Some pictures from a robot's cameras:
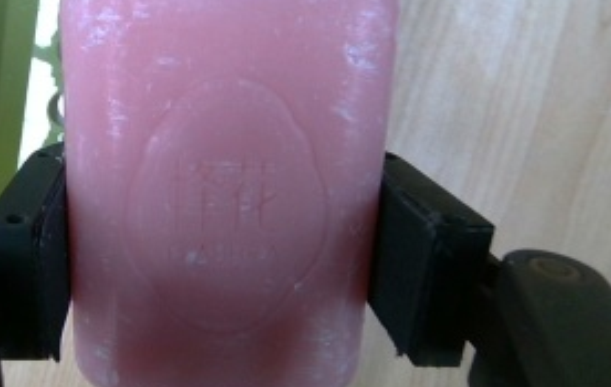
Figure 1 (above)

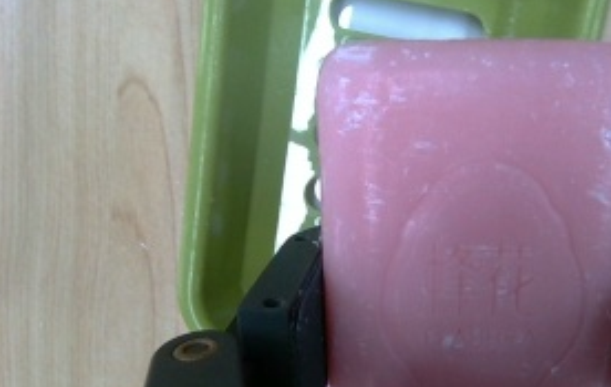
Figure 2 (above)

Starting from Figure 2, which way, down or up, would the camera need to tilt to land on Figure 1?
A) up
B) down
B)
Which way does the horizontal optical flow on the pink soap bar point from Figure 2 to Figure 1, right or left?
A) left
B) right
A)
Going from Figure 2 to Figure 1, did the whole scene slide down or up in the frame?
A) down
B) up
B)
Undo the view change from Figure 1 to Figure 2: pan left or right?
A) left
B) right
B)
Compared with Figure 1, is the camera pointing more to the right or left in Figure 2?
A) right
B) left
B)
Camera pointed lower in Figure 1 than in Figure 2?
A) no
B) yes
B)
